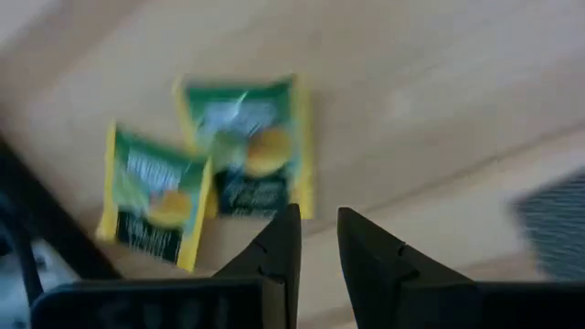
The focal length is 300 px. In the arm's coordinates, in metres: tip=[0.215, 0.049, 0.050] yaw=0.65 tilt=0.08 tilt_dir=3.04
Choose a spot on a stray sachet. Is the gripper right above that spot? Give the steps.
Stray sachet: pixel (157, 184)
Spot straight below the gripper: (319, 174)
Gap right in the image ≈ -0.091 m
Gap up in the image ≈ -0.007 m
Image right, in the arm's axes = (cos(yaw), sin(yaw)) = (cos(0.65), sin(0.65)) = (0.796, 0.605)
Image up, in the arm's axes = (-sin(yaw), cos(yaw)) = (-0.605, 0.796)
Move = gap right * image right + gap up * image up = -0.091 * (0.796, 0.605) + (-0.007) * (-0.605, 0.796) = (-0.068, -0.061) m
Goal = tip + move = (0.215, 0.049) + (-0.068, -0.061) = (0.147, -0.012) m
Length of the move = sqrt((-0.068)^2 + (-0.061)^2) = 0.091 m
Lined up (within 0.02 m)? 0.091 >= 0.02, so no
